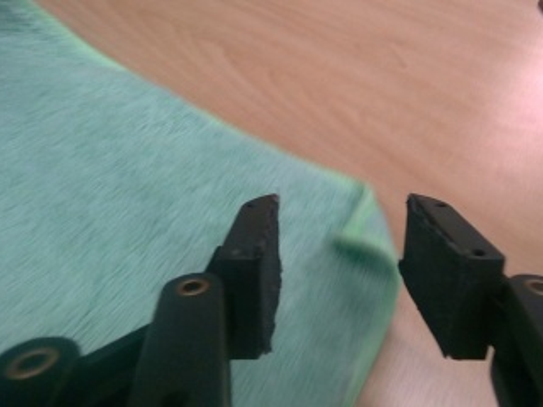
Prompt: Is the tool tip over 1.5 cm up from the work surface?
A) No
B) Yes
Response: B)

